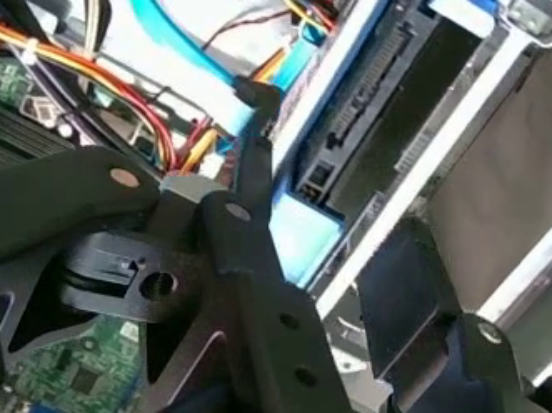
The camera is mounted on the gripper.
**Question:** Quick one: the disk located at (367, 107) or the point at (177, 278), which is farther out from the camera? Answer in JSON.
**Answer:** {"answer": "disk located at (367, 107)"}

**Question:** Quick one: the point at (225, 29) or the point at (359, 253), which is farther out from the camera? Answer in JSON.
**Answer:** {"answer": "point at (225, 29)"}

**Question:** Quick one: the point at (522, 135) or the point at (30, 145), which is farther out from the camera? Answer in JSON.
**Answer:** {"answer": "point at (30, 145)"}

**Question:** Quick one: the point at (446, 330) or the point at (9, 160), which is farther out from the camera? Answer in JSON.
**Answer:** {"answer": "point at (9, 160)"}

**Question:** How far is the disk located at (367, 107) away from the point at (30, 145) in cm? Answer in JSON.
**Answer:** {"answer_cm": 22.0}

